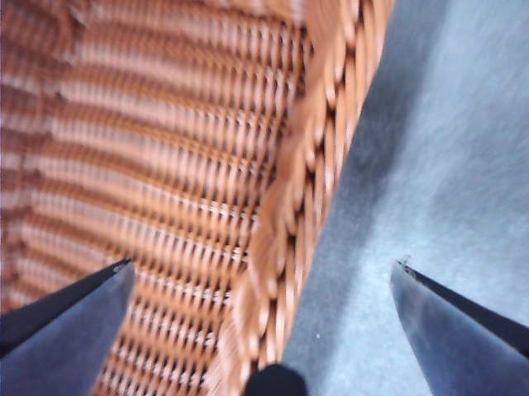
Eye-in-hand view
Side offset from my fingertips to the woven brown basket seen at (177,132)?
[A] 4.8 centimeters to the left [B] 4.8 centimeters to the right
[A]
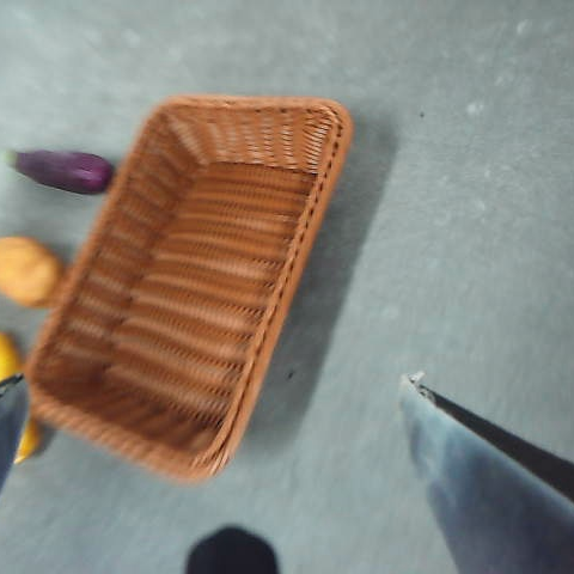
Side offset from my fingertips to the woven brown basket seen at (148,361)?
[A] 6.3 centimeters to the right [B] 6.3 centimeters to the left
[B]
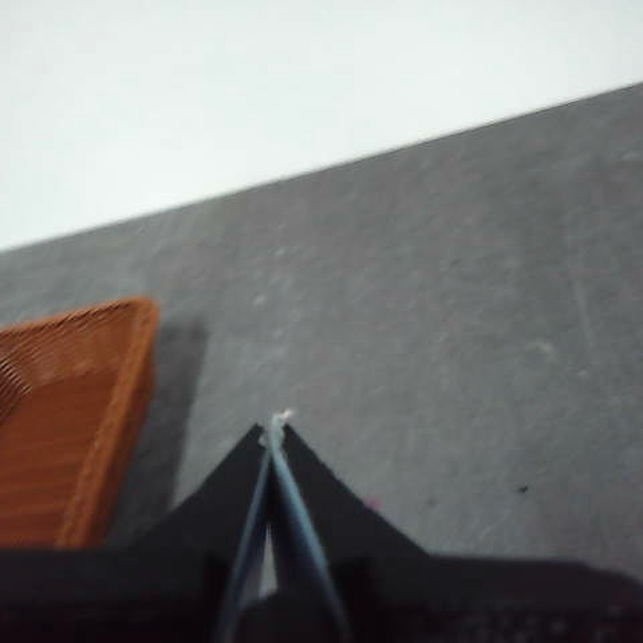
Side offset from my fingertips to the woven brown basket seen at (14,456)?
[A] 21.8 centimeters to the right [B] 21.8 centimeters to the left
[B]
